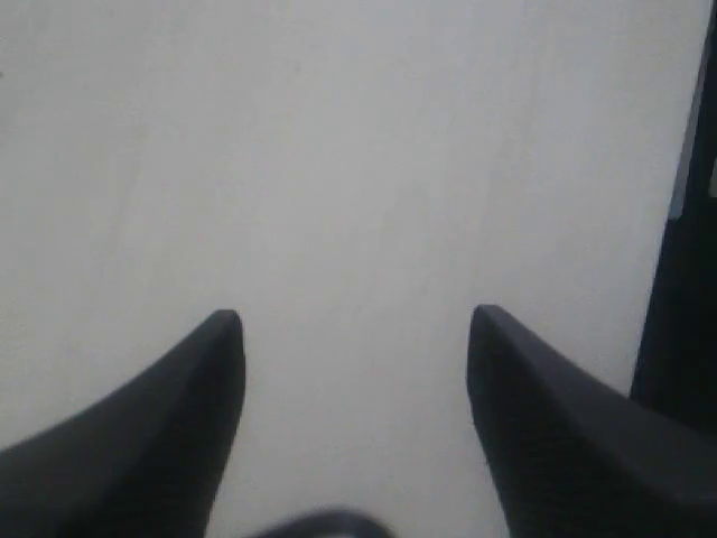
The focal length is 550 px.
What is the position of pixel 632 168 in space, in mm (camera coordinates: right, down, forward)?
(133, -36, 269)

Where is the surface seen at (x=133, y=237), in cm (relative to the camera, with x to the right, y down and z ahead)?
(-9.8, -0.3, 24.3)

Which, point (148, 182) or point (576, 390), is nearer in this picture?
point (576, 390)

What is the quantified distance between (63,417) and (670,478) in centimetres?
23.1

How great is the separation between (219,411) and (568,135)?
0.223 meters

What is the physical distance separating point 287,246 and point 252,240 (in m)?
0.016

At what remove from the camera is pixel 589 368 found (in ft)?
0.814

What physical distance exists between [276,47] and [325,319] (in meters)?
0.132

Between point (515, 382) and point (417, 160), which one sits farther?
point (417, 160)

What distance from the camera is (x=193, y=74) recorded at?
260 millimetres

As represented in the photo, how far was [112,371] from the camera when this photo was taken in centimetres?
23.2

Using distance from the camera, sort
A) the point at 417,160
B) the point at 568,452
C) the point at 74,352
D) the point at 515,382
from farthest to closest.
1. the point at 417,160
2. the point at 74,352
3. the point at 515,382
4. the point at 568,452

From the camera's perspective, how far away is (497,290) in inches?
9.91

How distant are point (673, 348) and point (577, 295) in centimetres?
4.9

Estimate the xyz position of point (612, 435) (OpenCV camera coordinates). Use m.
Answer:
(0.034, 0.026, 0.075)

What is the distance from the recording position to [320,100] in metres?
0.263

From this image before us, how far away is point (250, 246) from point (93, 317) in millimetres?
71

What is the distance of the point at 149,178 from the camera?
0.248 meters

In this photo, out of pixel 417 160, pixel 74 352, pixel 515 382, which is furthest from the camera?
pixel 417 160

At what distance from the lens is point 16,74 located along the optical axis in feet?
0.828

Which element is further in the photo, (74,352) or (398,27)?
(398,27)

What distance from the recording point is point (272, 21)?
0.268 metres

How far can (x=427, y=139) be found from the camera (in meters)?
0.263
